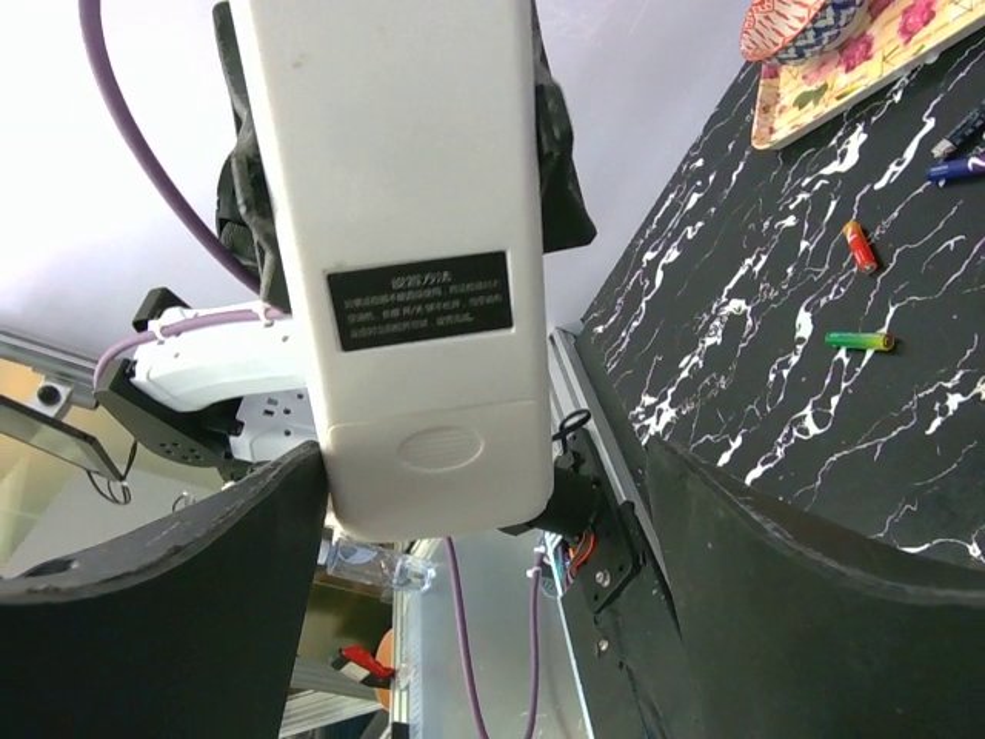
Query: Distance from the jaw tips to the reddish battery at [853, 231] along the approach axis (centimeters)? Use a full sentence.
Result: In the pointing direction, the distance still to close between the jaws and the reddish battery at [853, 231] is 26.1 centimetres.
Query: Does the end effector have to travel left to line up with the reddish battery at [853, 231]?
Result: no
